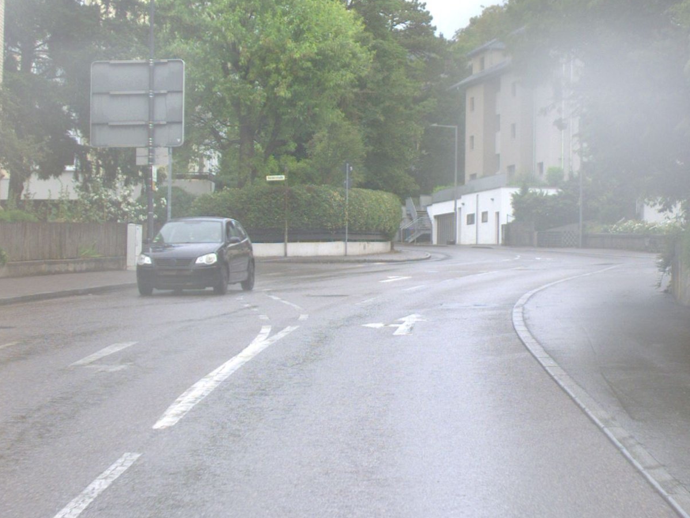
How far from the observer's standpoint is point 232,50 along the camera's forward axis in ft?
221

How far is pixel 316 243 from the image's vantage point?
6642 centimetres

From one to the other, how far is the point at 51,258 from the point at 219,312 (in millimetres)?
12393

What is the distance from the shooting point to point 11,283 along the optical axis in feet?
123

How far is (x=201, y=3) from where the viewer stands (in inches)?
2677

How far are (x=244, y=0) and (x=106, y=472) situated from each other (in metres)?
56.5

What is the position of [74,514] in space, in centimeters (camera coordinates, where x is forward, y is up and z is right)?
(1000, -128, -137)

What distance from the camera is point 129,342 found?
73.6 ft

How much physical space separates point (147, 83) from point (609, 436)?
36.2 metres

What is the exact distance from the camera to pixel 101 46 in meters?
53.6

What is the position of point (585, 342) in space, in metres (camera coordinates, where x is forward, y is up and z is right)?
(21.81, -0.92, 2.66)

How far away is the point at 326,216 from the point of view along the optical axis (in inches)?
2622

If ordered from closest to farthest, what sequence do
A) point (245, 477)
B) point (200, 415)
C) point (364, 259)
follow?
point (245, 477) → point (200, 415) → point (364, 259)

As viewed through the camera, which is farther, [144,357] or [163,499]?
[144,357]

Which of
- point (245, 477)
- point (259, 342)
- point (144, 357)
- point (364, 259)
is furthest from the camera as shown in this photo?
point (364, 259)

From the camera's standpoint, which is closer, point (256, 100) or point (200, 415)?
point (200, 415)

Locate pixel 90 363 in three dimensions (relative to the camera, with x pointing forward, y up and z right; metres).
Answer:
(19.53, -1.02, -2.51)

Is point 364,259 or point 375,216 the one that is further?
point 375,216

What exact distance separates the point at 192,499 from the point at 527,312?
1886cm

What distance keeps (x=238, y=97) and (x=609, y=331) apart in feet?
147

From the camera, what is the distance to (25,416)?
14.8m

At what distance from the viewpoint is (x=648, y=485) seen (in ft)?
36.3

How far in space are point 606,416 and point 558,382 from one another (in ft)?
11.9
